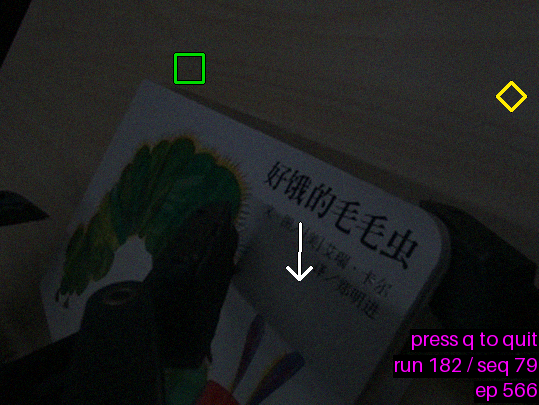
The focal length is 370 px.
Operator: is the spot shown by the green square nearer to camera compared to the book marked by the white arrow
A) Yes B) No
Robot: B) No
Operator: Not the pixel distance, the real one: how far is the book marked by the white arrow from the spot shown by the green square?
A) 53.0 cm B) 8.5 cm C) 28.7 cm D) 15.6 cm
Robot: D) 15.6 cm
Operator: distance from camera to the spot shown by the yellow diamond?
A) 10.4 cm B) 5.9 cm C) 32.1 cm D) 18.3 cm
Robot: A) 10.4 cm
